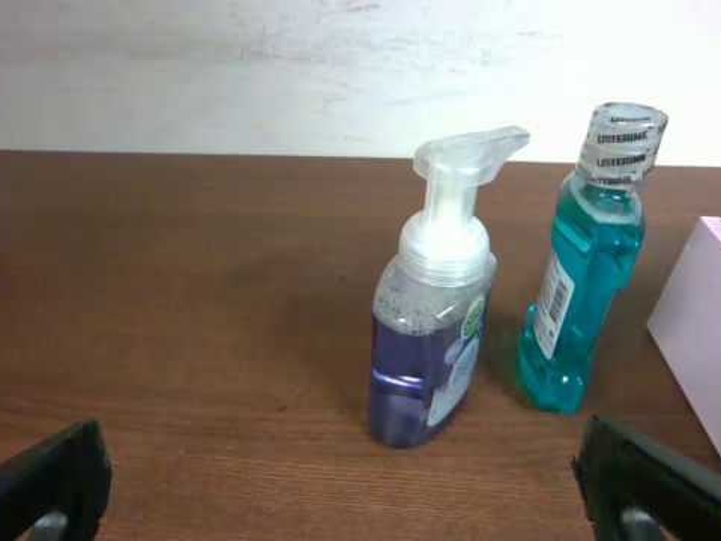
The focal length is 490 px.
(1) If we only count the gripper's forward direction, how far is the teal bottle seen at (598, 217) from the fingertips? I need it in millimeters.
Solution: Approximately 148 mm.
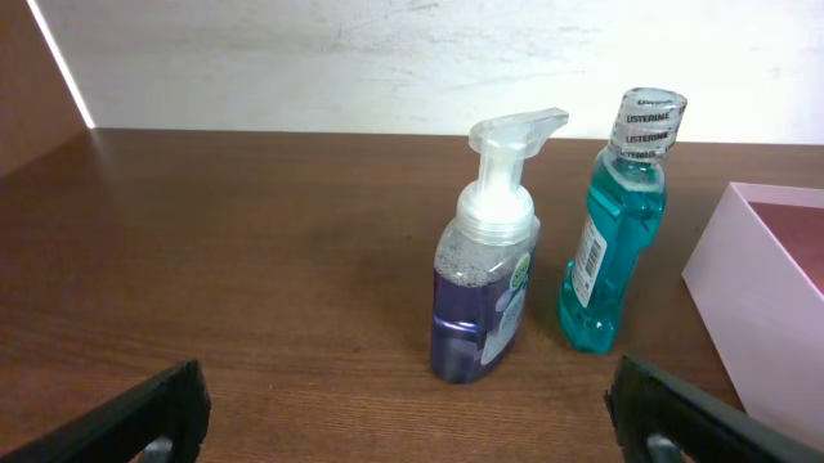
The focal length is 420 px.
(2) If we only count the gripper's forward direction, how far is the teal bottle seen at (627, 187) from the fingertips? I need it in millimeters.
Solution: Approximately 149 mm.
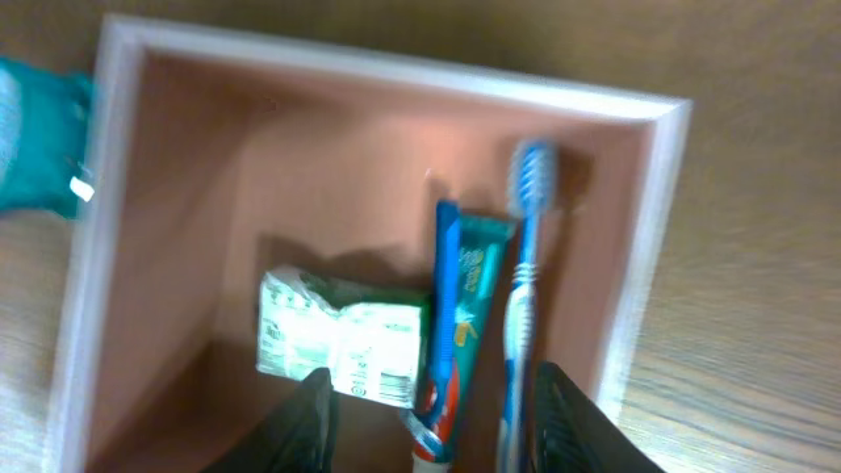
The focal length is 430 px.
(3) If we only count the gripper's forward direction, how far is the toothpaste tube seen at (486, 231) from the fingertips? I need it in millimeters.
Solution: Approximately 123 mm.
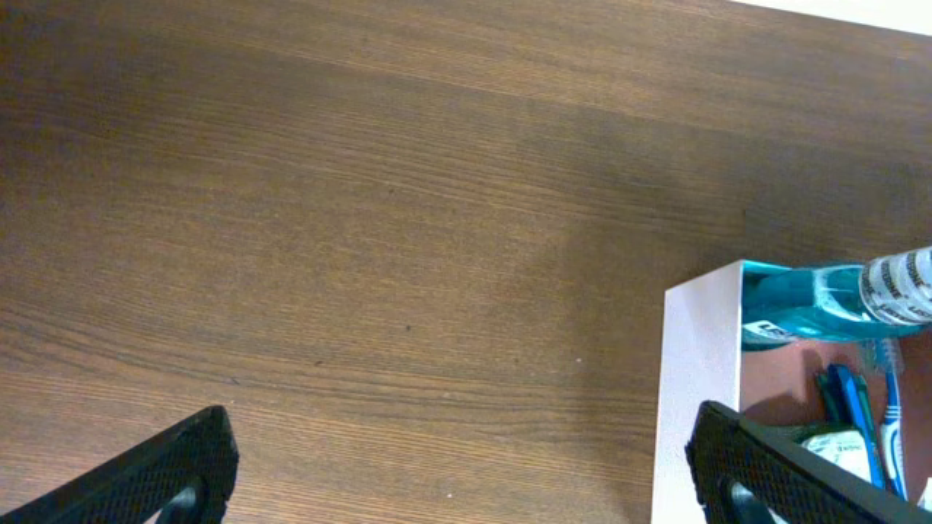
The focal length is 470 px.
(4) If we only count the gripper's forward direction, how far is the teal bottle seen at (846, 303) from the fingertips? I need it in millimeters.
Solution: Approximately 127 mm.
